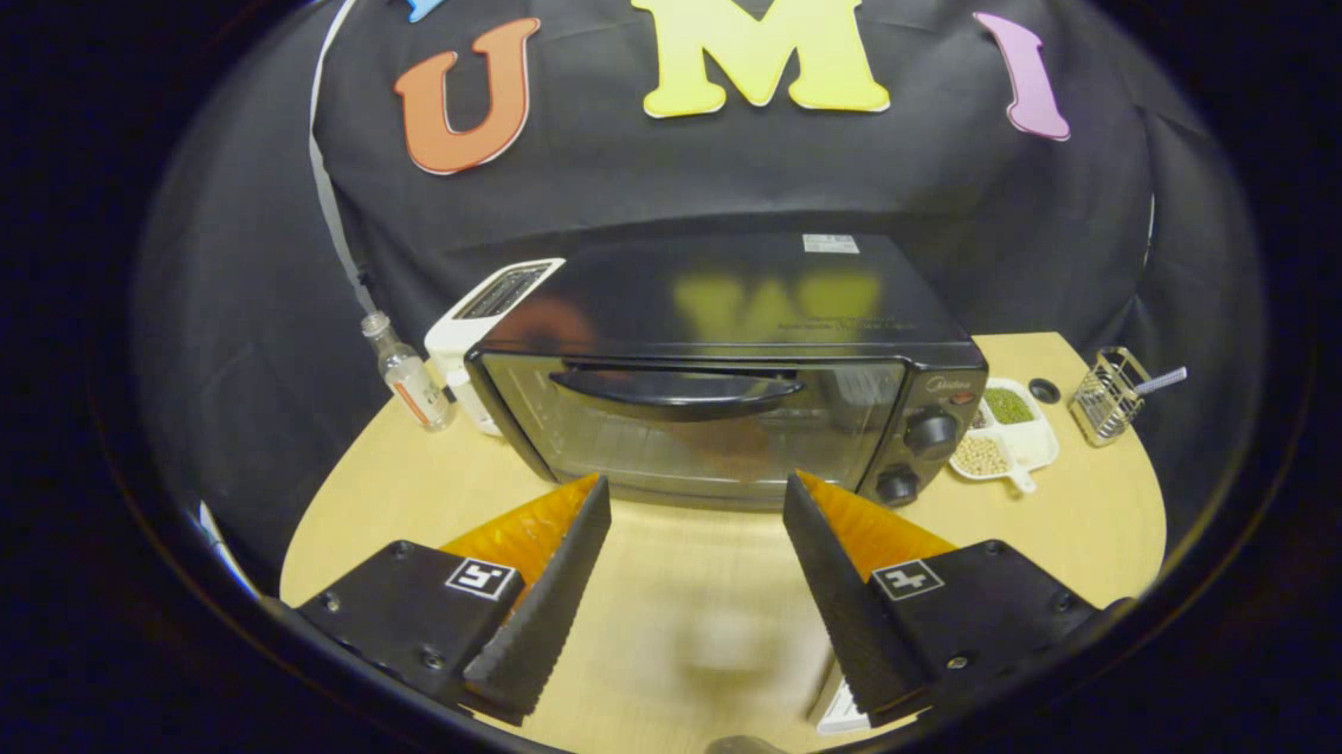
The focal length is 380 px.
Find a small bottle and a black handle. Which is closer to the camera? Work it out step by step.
Small bottle: pixel (400, 365), depth ≈ 35.6 cm
Black handle: pixel (647, 394), depth ≈ 18.7 cm
Compare the depths: 18.7 < 35.6
Closer: black handle
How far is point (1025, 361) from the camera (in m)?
0.412
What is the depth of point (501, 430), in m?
0.269
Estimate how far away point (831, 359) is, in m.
0.184
